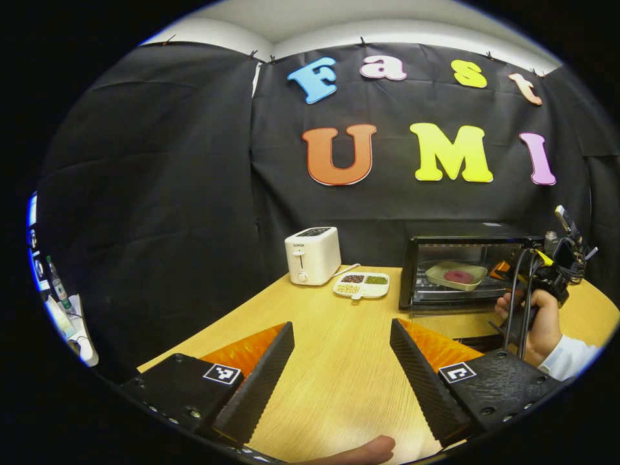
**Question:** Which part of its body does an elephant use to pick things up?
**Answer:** An elephant uses its trunk to pick things up.

**Question:** does the white toaster seen at [312, 254] exceed 100 centimeters in distance from the camera
**Answer:** no

**Question:** Say the depth of the spot at [294, 366].
**Answer:** 27.3 centimeters

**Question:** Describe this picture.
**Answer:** A fisheye view past two gripper fingers shows a wooden table with small kitchen appliances and food dishes, in front of a dark curtain decorated with colourful letters, while a hand holds a device on the right.

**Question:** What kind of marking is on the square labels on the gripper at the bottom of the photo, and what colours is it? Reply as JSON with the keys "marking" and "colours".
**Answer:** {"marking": "blocky square code pattern", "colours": ["black", "white"]}

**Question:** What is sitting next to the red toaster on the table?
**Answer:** The toaster is white; a divided tray sits beside it.

